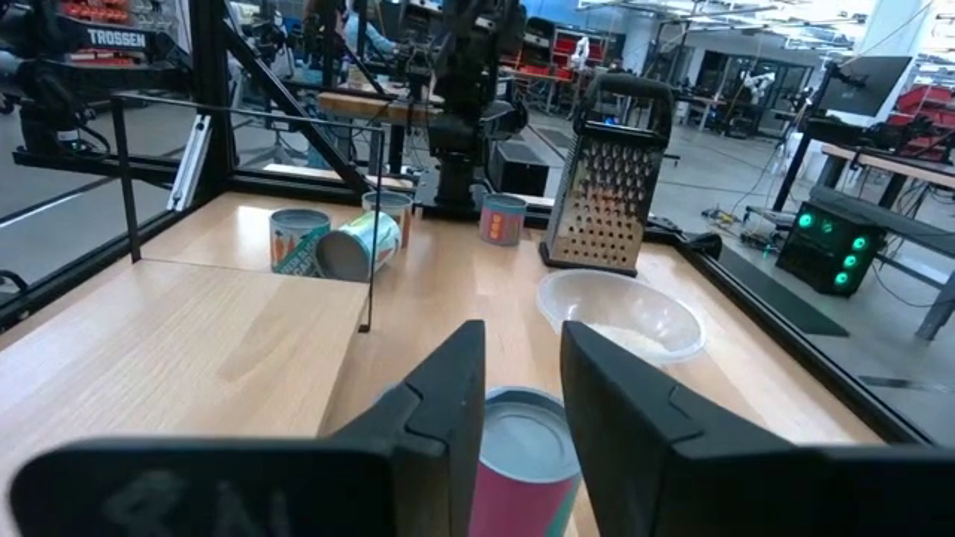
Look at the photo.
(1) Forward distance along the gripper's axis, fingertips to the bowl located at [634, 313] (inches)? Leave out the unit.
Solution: 14.2
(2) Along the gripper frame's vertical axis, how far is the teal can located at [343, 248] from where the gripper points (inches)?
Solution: down by 4.0
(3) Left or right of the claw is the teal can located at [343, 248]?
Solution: left
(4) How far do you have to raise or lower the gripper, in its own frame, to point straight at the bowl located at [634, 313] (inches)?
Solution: down by 6.7
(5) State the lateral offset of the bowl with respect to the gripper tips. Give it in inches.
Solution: right by 6.2
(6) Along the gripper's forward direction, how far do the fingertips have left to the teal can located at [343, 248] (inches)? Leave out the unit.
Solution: 14.8
